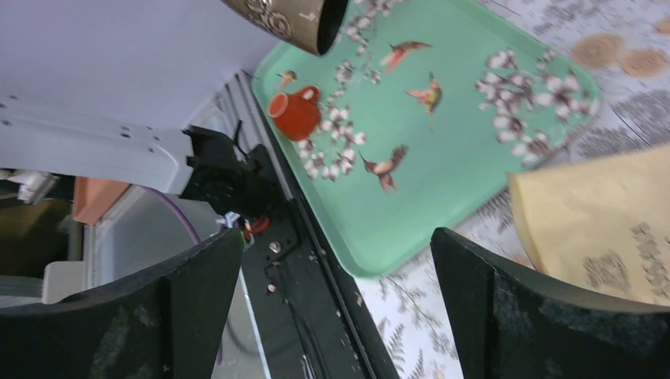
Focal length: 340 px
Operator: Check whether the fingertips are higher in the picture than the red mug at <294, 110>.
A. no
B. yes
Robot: A. no
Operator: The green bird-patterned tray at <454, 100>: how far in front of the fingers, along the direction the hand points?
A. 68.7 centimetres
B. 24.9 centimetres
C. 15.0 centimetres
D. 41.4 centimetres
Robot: B. 24.9 centimetres
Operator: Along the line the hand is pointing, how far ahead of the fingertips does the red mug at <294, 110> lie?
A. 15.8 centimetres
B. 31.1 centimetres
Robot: B. 31.1 centimetres
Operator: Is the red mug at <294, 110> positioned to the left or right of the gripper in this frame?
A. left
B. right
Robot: A. left
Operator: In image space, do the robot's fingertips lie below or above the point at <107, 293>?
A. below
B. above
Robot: B. above
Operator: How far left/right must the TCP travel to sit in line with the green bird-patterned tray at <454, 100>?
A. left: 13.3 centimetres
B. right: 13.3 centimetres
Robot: B. right: 13.3 centimetres
